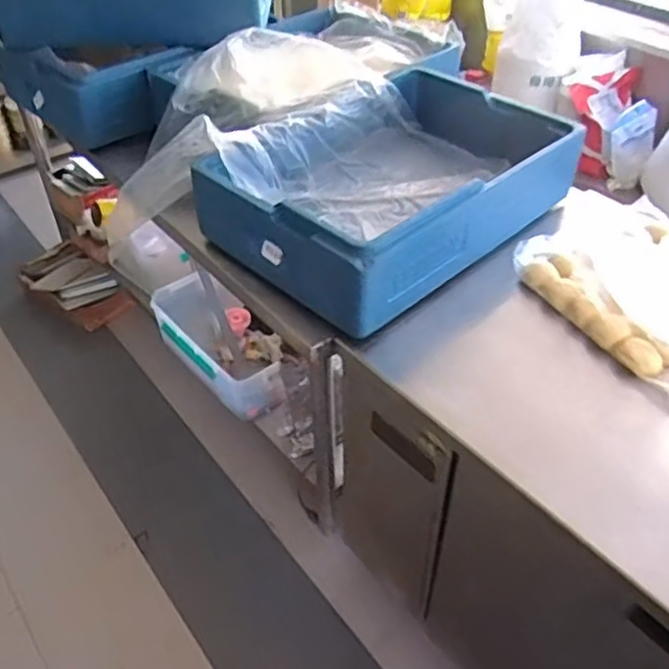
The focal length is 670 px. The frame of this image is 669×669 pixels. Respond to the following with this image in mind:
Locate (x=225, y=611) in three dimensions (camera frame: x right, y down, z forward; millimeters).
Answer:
(-276, 701, 1717)

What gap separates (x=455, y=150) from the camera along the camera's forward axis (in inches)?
65.98

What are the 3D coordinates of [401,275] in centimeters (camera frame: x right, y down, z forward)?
(11.8, -10.5, 119.1)

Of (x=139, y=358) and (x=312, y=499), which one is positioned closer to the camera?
(x=312, y=499)

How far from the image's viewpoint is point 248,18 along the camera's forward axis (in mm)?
1802

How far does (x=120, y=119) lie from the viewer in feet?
5.827

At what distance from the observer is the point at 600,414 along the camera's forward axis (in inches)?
43.86

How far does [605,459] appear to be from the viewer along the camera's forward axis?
105.4 cm

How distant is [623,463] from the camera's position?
1.046 m

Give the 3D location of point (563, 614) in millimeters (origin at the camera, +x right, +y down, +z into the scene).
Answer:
(461, 563, 1376)

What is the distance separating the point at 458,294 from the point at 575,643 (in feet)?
2.401

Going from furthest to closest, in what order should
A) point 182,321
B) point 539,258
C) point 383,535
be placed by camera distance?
point 182,321 > point 383,535 > point 539,258

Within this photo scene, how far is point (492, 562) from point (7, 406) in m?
1.664

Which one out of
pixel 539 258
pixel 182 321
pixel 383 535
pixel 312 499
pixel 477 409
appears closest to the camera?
pixel 477 409

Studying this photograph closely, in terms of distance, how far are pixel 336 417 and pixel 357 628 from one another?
1.833 ft

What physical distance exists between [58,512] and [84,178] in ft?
4.335

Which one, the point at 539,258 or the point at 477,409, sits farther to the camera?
the point at 539,258

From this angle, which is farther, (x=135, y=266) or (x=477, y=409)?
(x=135, y=266)

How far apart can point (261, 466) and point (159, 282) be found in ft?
2.427

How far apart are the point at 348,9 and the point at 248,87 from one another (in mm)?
521

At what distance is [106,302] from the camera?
246.8cm

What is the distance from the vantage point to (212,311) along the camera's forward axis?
2.089 meters

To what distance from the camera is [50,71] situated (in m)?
1.746
